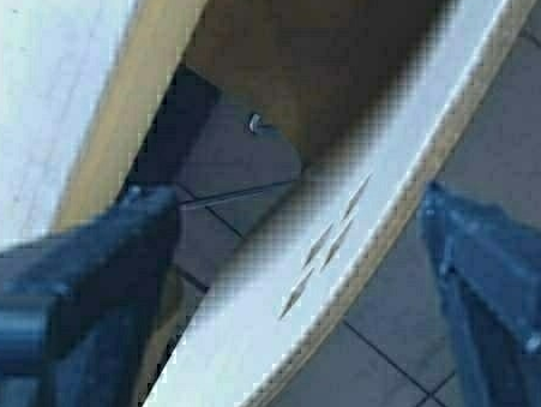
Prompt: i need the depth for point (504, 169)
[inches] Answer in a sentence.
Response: Judging by eye, point (504, 169) is 38.5 in from the camera.

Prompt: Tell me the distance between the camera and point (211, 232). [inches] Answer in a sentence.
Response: The range from the camera to point (211, 232) is 49.4 in.

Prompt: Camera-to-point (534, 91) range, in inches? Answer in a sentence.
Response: Looking through the camera, point (534, 91) is about 35.9 in away.

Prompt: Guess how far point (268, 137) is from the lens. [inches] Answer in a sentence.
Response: Point (268, 137) appears at a camera distance of 44.0 in.

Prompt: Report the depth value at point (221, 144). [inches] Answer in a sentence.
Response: Looking through the camera, point (221, 144) is about 45.8 in away.

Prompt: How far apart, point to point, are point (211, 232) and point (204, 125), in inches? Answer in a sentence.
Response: From point (211, 232) to point (204, 125) it is 7.4 in.

